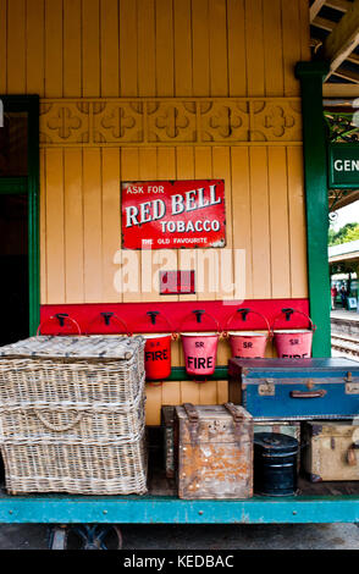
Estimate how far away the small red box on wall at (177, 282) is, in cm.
393.6
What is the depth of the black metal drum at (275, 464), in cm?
289.3
